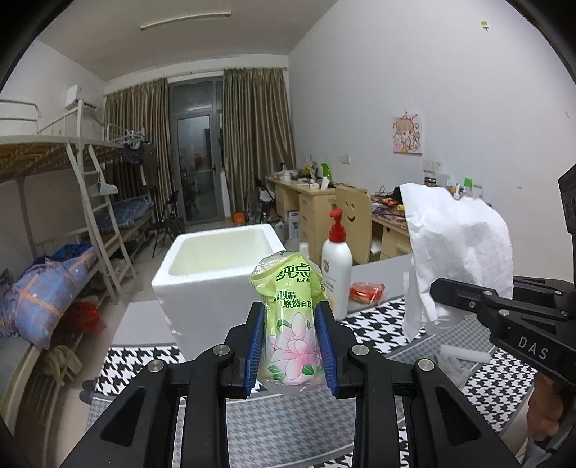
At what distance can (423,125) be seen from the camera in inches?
44.78

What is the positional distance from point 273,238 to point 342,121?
89.37 inches

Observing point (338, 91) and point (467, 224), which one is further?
point (338, 91)

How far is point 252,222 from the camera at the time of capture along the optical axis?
3510mm

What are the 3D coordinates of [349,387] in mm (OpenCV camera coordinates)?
(21, 47, 65)

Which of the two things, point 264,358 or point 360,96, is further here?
point 360,96

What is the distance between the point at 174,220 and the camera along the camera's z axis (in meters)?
2.820

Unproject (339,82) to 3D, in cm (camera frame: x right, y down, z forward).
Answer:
(54.3, -185.1, 188.4)

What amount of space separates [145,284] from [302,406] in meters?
2.214

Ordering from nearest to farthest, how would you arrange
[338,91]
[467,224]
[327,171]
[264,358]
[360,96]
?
[264,358], [467,224], [360,96], [338,91], [327,171]

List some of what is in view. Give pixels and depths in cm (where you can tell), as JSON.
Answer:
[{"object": "green tissue pack", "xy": [289, 306], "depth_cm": 10.5}, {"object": "red packet", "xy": [367, 292], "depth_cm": 42.9}, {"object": "white roll", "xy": [464, 353], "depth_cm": 25.4}, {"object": "pump bottle", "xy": [336, 266], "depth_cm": 34.9}, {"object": "open white foam box", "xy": [219, 277], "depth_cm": 23.6}, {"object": "houndstooth cloth", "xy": [143, 360]}]

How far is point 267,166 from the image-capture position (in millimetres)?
3579

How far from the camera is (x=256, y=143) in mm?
3378

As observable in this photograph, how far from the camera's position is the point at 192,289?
23.1 centimetres

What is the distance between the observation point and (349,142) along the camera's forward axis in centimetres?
204.6

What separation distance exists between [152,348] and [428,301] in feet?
1.362

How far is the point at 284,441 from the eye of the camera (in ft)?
0.615

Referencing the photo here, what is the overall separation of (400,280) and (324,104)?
8.534 feet
